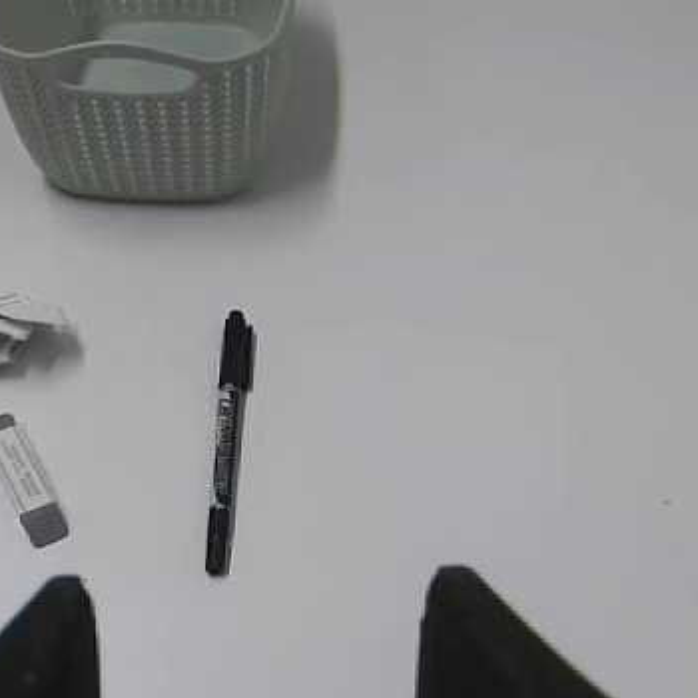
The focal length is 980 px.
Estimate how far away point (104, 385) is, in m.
0.441
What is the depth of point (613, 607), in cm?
37.1
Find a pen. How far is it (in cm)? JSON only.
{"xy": [228, 439], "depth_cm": 41.1}
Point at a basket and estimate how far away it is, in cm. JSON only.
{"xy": [138, 112], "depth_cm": 46.2}
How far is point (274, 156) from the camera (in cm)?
54.4
